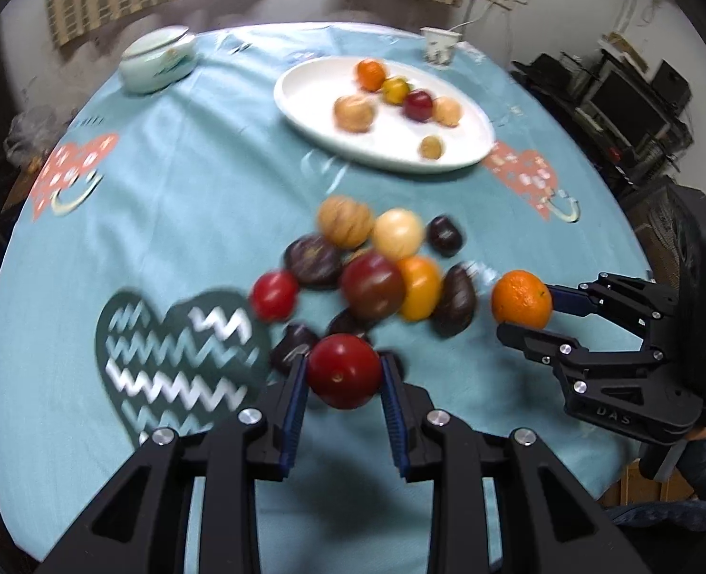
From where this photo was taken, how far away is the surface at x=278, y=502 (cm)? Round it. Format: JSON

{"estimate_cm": 13}

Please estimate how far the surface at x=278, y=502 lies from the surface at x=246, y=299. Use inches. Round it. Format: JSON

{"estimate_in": 5}

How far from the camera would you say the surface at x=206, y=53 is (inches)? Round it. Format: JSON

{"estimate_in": 13}

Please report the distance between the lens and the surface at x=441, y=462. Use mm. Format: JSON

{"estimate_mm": 64}

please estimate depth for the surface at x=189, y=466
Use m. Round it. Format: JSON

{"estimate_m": 0.06}

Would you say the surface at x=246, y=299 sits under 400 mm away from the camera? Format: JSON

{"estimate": true}

